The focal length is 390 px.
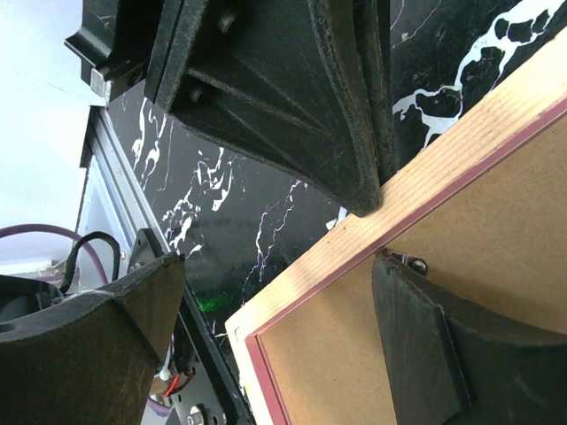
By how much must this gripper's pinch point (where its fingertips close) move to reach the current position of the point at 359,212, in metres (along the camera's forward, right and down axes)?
(-0.008, 0.031, -0.019)

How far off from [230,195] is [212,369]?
12.8cm

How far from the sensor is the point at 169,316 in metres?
0.133

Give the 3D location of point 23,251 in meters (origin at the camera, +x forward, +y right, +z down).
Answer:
(0.555, -0.371, 0.057)

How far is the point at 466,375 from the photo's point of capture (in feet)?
0.226

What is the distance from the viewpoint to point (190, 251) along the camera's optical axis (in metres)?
0.300

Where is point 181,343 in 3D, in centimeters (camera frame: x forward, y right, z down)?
(30.5, -8.1, 10.4)

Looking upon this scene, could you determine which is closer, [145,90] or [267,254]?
[145,90]

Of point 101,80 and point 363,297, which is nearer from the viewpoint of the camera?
point 101,80

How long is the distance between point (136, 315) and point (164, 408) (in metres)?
0.285

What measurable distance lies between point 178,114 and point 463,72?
0.101 meters

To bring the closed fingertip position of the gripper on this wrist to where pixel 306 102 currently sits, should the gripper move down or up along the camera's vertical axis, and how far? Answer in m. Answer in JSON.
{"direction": "up", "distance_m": 0.052}

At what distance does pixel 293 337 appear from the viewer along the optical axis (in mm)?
192

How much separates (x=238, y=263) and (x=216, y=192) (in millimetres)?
54

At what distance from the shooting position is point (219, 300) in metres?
0.268

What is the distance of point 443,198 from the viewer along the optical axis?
0.422ft

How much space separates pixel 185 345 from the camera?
30.0 centimetres

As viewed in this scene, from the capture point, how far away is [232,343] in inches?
8.58

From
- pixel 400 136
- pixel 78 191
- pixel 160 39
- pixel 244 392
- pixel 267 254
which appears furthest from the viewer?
pixel 78 191

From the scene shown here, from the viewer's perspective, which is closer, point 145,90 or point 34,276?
point 145,90

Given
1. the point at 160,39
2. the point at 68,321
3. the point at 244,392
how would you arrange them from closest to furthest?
the point at 68,321
the point at 160,39
the point at 244,392

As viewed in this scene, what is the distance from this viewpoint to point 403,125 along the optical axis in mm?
155

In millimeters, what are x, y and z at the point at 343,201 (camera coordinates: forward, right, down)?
(140, 22, -4)

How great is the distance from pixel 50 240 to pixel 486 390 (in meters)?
0.628

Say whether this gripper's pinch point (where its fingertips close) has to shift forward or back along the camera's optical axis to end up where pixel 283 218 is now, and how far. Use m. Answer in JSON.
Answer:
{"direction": "forward", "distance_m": 0.065}

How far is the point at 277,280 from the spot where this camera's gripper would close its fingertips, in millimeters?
42

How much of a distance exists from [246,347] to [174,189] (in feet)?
0.531
